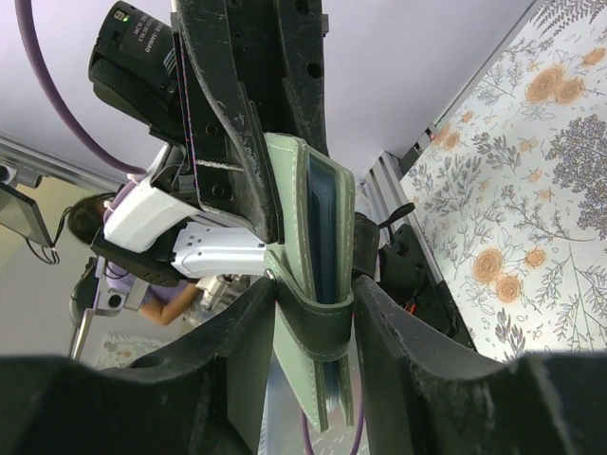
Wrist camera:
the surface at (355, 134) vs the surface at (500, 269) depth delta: 31.7 centimetres
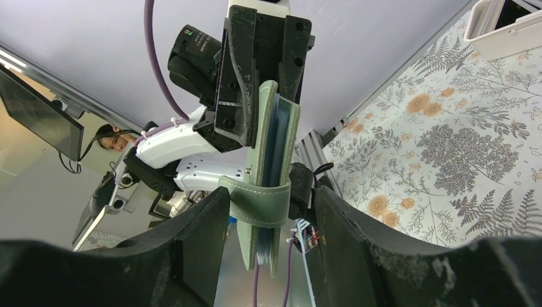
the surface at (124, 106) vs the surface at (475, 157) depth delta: 33.4 centimetres
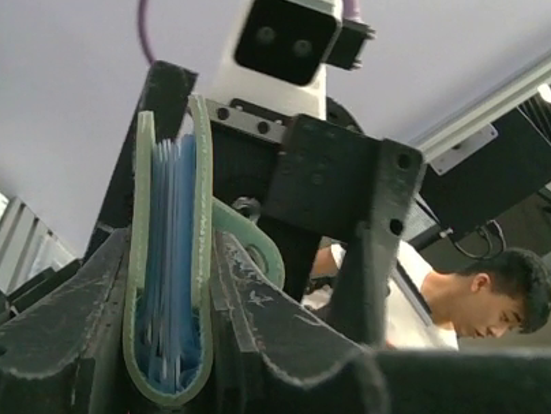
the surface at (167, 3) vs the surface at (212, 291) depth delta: 63.3 centimetres
